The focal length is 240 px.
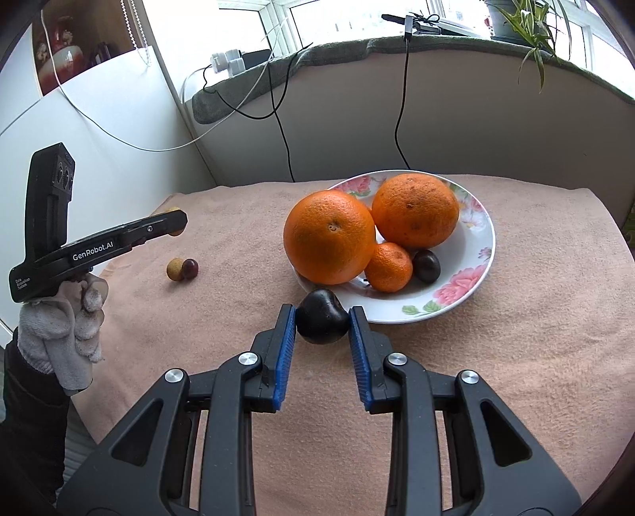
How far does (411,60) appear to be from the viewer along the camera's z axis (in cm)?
28.0

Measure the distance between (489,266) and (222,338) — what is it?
0.223 m

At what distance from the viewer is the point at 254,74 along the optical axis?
36.9 centimetres

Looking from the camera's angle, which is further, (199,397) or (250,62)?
(250,62)

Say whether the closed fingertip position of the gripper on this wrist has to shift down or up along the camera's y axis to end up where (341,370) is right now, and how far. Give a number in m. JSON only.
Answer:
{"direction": "down", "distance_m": 0.045}

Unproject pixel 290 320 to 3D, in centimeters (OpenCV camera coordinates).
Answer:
(-1.3, 3.1, 10.5)

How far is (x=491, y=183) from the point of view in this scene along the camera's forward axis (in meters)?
0.245

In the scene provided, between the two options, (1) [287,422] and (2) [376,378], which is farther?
(1) [287,422]

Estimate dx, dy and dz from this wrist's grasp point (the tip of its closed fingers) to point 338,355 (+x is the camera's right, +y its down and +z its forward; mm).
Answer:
(13, 37, 32)

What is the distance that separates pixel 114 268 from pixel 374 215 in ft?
1.547

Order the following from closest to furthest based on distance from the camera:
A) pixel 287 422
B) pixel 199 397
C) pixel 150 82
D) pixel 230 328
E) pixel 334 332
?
pixel 199 397, pixel 334 332, pixel 287 422, pixel 230 328, pixel 150 82

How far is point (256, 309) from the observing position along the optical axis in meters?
0.213

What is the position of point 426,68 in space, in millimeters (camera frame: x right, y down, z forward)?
(171, -291, 281)

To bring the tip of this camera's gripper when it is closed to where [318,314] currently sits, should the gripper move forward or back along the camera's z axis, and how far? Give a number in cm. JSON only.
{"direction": "back", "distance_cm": 1.8}

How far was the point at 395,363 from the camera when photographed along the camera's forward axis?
0.074m

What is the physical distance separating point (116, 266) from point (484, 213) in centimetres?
56.8

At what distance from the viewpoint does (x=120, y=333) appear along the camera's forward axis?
229 mm

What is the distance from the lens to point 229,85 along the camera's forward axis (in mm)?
396

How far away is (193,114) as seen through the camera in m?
0.460

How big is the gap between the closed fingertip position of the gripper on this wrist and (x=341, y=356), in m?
0.051

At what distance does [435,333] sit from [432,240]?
69 mm

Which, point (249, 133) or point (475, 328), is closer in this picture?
point (475, 328)

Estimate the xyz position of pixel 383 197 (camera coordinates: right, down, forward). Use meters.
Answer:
(0.051, -0.042, 0.186)

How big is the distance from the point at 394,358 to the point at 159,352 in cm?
23.6

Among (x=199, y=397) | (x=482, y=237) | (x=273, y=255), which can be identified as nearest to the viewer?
(x=199, y=397)

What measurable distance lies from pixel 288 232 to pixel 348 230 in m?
0.039

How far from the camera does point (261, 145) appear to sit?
48.2 centimetres
